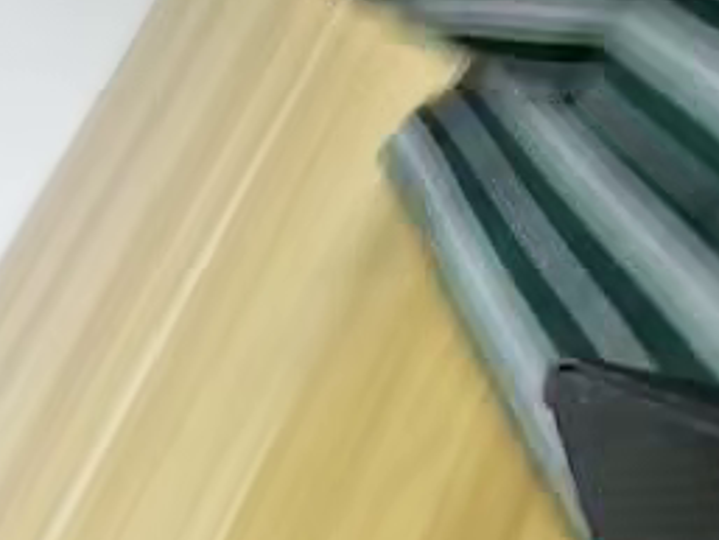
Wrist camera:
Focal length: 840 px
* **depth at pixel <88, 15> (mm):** 676
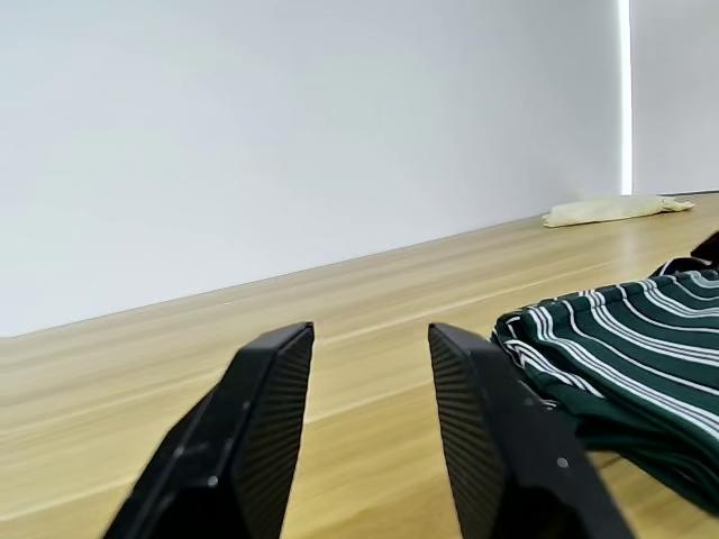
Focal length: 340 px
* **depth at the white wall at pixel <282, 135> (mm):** 563
